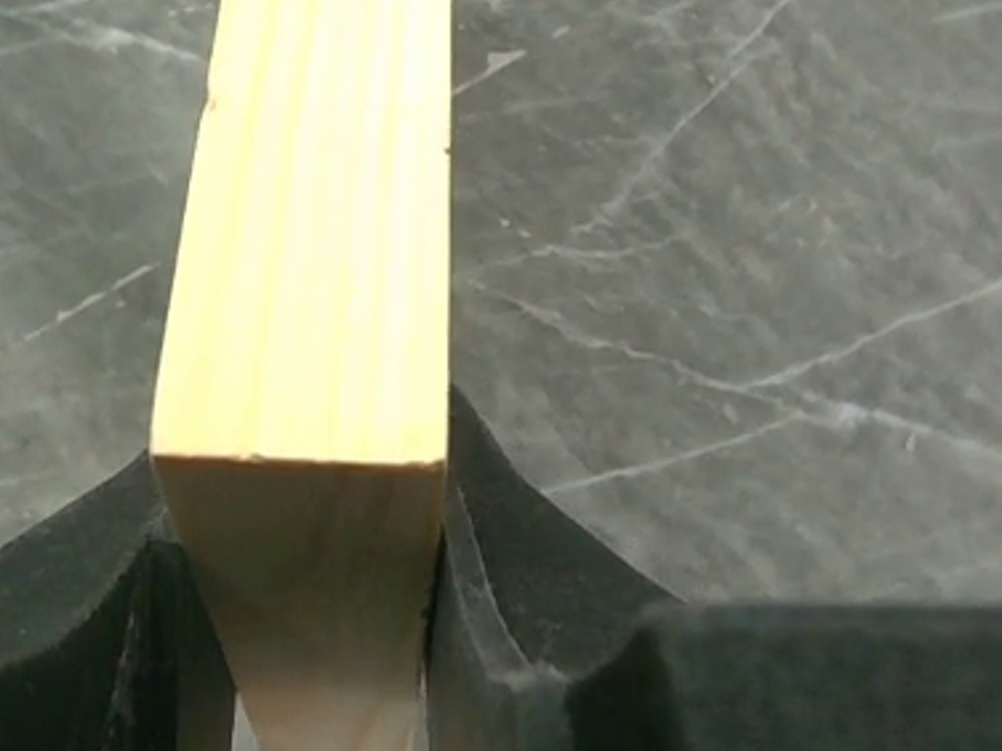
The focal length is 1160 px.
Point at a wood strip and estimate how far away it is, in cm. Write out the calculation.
Position in the image: (299, 384)
Edges: (180, 259), (449, 264)
Span in the image = √((449 − 180)² + (264 − 259)²) = 269 px
Real span ≈ 2.2 cm
Depth = focal length × real span / span in the image = 1160 × 2.2 / 269 = 9.5 cm
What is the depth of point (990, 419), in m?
0.528
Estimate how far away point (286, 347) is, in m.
0.091
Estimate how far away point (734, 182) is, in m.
0.566
